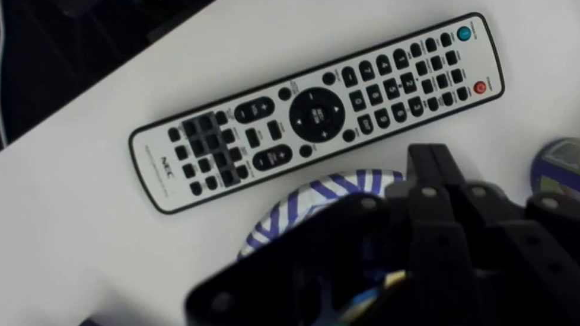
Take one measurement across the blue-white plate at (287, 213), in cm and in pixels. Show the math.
Real size ~ 8.0 cm
Edge pixels: (251, 230), (391, 170)
Size in pixels = sqrt((391 - 251)**2 + (230 - 170)**2) = 152 px
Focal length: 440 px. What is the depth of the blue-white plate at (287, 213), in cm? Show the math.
Depth = focal length * real size / size in pixels = 440 * 8.0 / 152 = 23.2 cm
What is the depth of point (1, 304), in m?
0.253
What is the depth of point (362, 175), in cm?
22.9
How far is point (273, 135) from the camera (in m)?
0.236
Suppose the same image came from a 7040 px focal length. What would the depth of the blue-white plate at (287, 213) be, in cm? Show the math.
Depth = focal length * real size / size in pixels = 7040 * 8.0 / 152 = 370.5 cm
